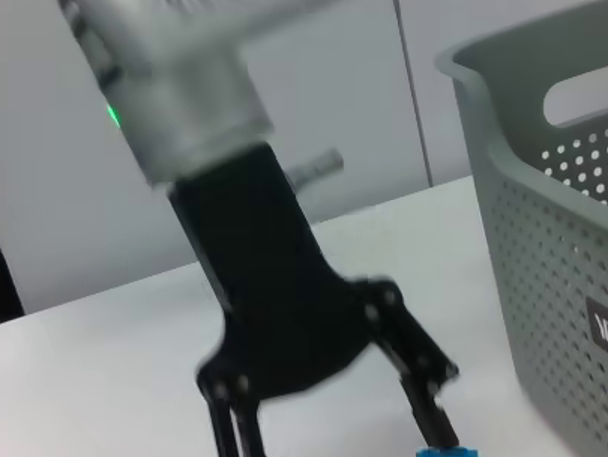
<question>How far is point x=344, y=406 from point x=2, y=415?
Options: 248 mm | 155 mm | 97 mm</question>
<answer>248 mm</answer>
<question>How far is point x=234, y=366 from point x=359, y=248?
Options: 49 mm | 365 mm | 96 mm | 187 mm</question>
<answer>365 mm</answer>
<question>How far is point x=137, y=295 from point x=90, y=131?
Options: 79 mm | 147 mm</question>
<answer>147 mm</answer>
